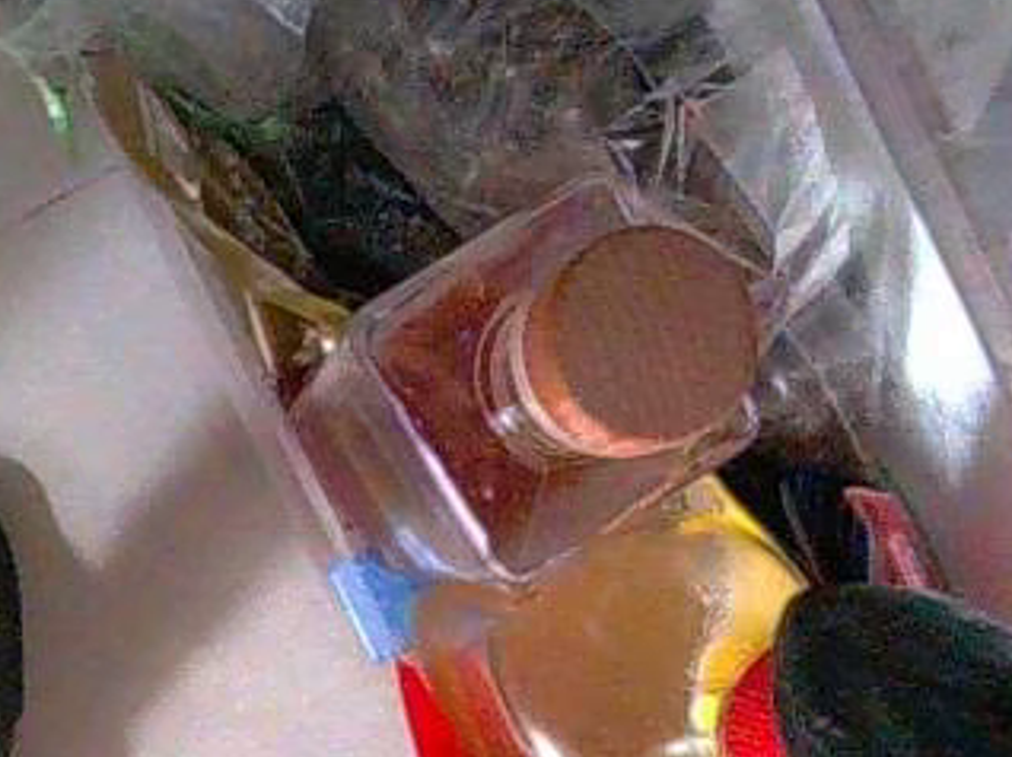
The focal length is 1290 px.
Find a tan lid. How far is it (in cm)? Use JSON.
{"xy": [641, 335], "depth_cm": 19.2}
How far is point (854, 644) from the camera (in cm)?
9.0
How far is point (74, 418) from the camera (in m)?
0.61
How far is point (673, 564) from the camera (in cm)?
29.2
